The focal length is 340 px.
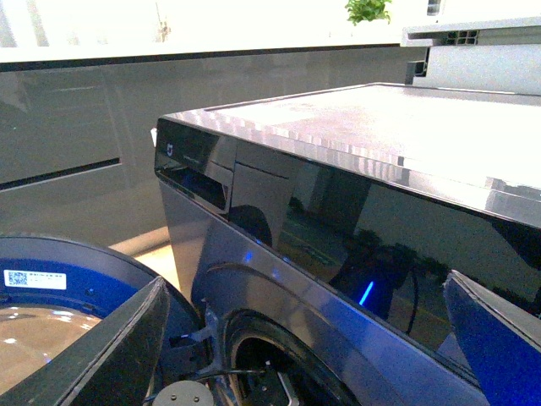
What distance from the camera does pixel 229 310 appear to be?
0.45 m

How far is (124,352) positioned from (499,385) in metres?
0.09

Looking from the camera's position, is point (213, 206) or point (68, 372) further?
point (213, 206)

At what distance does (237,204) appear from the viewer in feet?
1.14

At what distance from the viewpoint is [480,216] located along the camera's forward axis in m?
0.16

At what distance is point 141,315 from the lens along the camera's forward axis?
0.08 metres

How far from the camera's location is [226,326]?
1.520ft

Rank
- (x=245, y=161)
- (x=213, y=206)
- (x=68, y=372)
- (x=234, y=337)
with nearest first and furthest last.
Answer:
(x=68, y=372) → (x=245, y=161) → (x=213, y=206) → (x=234, y=337)

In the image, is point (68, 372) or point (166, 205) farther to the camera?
point (166, 205)

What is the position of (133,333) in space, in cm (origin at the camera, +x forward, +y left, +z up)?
(8.0, 3.3, -3.0)

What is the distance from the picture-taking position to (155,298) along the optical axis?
9.2cm

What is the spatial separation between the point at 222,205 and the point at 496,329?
310 millimetres

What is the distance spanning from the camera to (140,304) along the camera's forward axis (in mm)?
87

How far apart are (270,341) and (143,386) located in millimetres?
316

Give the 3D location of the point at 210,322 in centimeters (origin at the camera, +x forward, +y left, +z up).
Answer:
(49.3, 8.9, -17.0)

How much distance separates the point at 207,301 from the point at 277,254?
21.1 cm

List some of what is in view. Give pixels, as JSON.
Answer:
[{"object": "black panel", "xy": [338, 245]}]

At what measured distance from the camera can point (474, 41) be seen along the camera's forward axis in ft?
2.48
